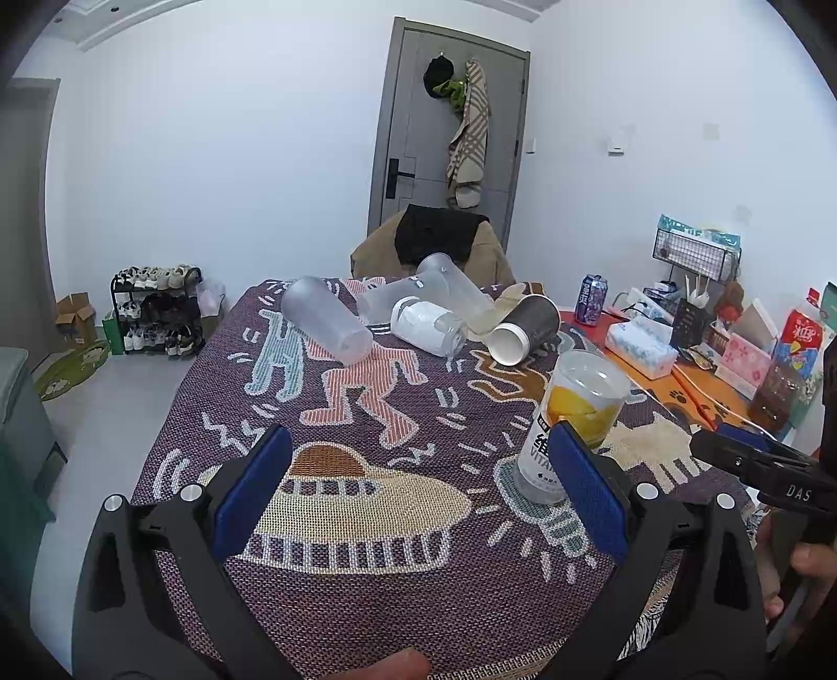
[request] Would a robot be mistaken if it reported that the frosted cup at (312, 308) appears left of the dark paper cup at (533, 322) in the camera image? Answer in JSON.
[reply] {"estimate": "no"}
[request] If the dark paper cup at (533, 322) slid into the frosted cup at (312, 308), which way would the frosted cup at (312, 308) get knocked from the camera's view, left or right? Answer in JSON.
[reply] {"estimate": "left"}
